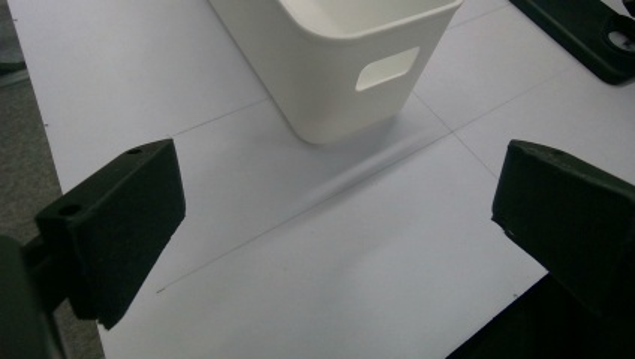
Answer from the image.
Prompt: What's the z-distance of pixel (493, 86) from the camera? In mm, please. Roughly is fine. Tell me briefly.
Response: Maybe 270 mm.

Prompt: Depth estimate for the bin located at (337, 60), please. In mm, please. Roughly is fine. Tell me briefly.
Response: Approximately 152 mm.

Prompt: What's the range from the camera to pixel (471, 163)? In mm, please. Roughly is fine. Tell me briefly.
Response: About 230 mm from the camera.

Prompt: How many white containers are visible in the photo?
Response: One white container

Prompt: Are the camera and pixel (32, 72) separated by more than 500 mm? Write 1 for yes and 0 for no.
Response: 0

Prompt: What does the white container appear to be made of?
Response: The white container appears to be made of plastic.

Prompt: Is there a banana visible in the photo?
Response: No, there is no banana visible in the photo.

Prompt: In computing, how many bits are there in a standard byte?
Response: Eight bits

